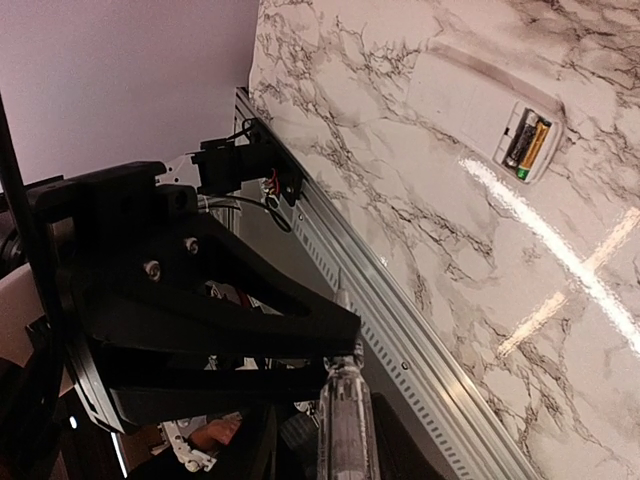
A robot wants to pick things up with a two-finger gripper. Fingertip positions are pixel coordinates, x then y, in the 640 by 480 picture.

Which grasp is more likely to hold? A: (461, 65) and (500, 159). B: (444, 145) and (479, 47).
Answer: B

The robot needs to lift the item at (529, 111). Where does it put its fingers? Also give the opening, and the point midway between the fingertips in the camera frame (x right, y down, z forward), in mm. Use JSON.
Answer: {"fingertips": [[464, 152], [498, 64]], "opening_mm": 76, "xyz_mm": [127, -95, 225]}

